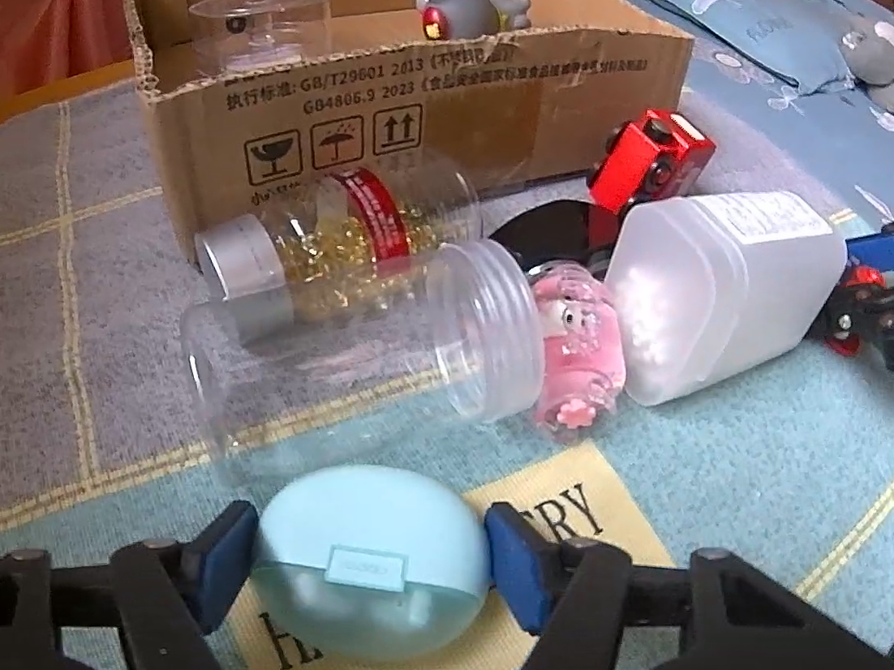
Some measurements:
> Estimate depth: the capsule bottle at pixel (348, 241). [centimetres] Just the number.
18.6
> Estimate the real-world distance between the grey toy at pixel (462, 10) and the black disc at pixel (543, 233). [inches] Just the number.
5.9
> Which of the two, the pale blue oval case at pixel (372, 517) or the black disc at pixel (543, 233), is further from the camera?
black disc
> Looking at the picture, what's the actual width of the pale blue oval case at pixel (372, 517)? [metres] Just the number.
0.053
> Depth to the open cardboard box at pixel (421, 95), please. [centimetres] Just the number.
20.5
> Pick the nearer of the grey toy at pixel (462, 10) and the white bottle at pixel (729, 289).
white bottle
